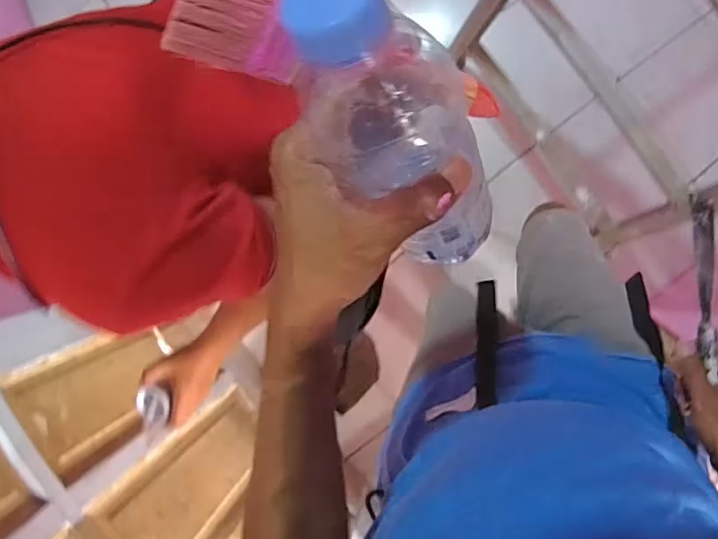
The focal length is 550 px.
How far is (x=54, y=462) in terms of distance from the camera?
0.666m

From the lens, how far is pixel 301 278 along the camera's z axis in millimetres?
256

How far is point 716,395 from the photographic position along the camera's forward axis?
34.2 cm

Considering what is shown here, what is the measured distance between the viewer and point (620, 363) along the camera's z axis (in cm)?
46.5

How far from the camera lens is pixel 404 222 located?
22.3 cm

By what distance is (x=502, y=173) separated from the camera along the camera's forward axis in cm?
119.3

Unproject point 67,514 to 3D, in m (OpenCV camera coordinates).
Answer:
(-0.424, 0.326, 0.623)

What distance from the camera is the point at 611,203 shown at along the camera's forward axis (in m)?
1.125

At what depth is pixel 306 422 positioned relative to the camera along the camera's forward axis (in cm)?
29.0

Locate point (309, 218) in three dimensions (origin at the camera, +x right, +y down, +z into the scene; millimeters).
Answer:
(-23, -23, 249)

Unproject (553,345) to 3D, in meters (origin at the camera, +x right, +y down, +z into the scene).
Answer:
(0.184, 0.075, 0.499)

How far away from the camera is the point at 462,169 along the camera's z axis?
0.227m
